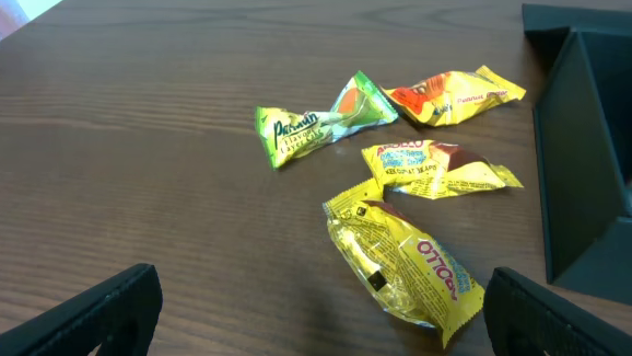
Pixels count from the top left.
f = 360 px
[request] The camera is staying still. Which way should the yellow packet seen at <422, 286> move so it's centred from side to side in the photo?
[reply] left
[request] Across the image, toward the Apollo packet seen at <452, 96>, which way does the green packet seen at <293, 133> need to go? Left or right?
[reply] right
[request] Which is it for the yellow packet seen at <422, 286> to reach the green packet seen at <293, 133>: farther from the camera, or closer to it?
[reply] farther
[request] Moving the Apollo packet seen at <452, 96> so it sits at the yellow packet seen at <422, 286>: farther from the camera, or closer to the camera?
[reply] closer
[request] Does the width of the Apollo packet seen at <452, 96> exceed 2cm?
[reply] yes
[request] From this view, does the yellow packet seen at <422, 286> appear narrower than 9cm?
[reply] yes
